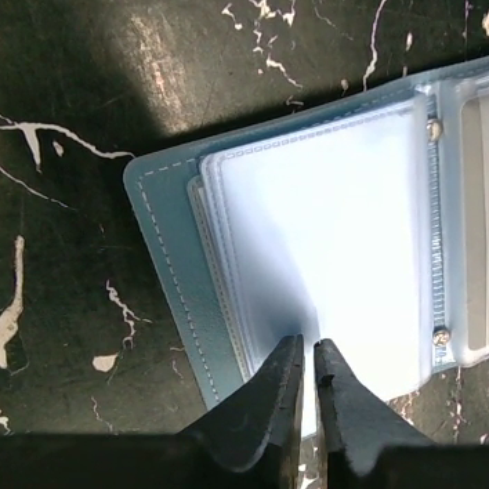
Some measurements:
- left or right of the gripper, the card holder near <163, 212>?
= left
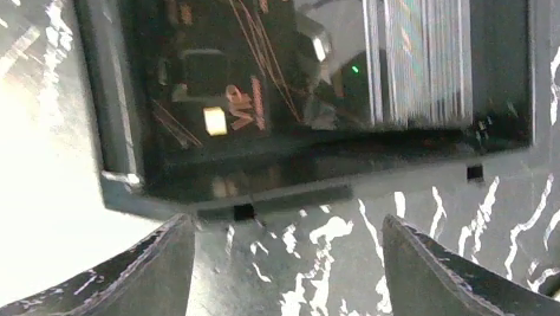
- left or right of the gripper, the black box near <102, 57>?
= left
